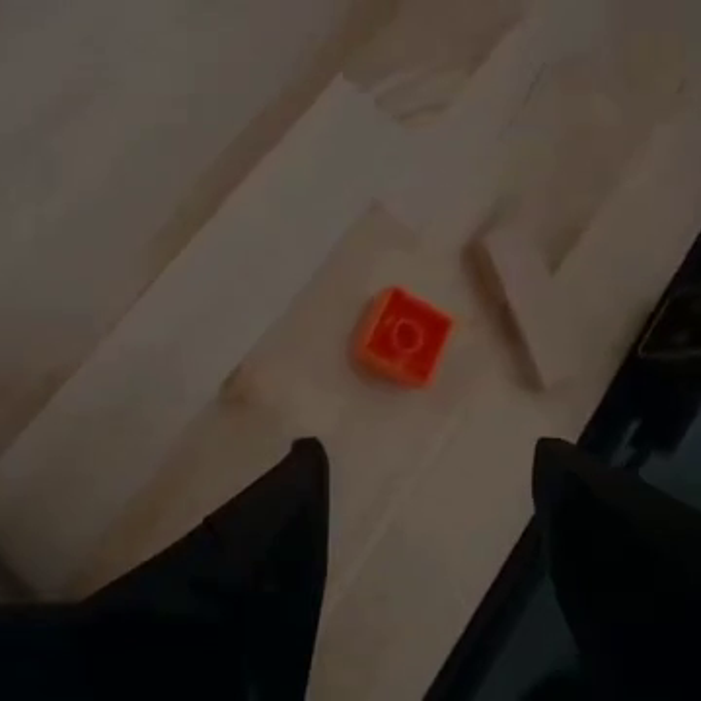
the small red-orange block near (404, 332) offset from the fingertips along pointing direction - 152 mm.
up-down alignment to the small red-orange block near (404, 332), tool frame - 24 mm down.
